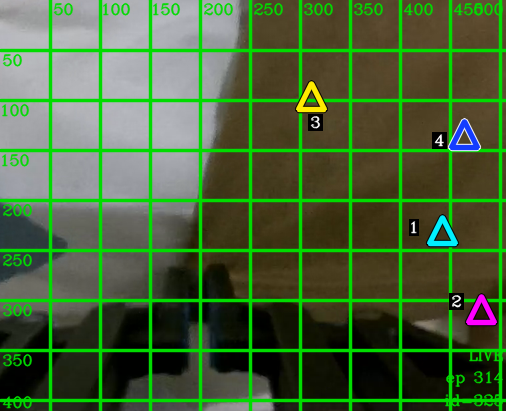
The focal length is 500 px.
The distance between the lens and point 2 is 0.166 metres.
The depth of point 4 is 0.148 metres.
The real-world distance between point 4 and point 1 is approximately 0.031 metres.
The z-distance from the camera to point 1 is 0.154 metres.
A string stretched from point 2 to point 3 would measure 0.101 metres.
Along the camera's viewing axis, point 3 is 0.137 metres out.
